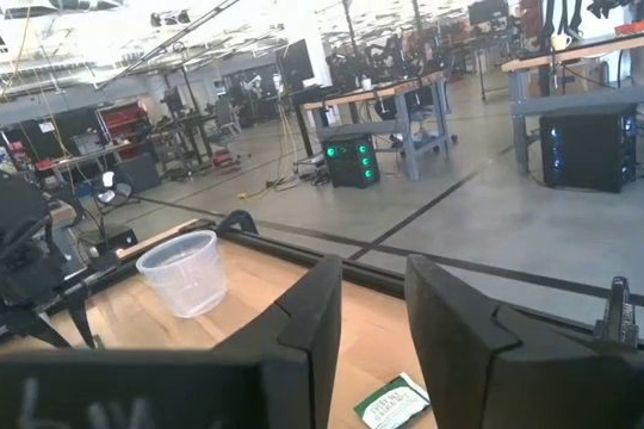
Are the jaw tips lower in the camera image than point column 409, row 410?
no
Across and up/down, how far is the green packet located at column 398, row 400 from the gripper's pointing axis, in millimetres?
right by 38, down by 185
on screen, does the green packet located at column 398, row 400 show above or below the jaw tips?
below
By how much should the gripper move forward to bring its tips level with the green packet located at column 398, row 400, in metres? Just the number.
0.132
